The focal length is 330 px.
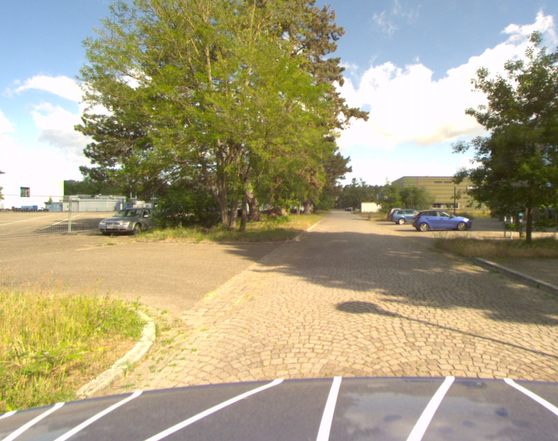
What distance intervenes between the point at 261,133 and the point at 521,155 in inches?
362

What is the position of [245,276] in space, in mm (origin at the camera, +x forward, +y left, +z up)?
(8621, 728, -1390)

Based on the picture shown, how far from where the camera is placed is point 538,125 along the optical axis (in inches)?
395

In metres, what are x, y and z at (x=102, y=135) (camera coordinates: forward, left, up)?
(23.21, 10.71, 5.40)

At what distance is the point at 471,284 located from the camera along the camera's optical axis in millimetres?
6754

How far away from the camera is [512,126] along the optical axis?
9.54m

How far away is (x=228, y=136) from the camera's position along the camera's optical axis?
47.9ft

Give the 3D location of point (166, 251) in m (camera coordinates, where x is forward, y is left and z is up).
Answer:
(13.34, 3.97, -1.13)

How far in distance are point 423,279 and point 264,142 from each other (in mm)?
8093

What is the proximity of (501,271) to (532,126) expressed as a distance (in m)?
5.97

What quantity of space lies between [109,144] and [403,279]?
20.8m

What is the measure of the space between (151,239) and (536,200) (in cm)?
1587

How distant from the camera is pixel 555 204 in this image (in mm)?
9337

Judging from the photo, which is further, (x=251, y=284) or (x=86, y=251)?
(x=86, y=251)

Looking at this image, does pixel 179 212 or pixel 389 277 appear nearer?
pixel 389 277

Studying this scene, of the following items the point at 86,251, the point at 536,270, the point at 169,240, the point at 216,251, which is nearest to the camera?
the point at 536,270

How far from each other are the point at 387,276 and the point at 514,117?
7.15 meters

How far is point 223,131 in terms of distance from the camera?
14.0 m

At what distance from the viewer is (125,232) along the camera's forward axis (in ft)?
60.2

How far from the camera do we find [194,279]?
8.25 metres

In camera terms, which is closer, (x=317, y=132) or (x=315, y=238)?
(x=317, y=132)

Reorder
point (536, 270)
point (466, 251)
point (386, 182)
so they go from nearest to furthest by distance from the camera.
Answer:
point (536, 270), point (466, 251), point (386, 182)

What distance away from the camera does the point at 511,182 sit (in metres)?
9.41
